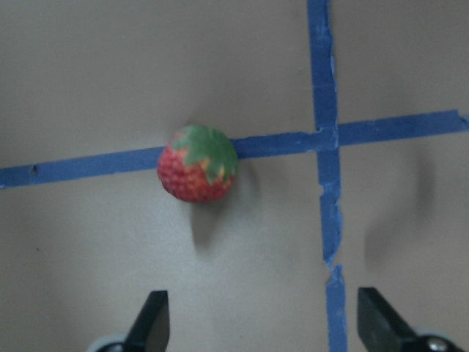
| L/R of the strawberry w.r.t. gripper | left |
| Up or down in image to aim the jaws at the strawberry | up |
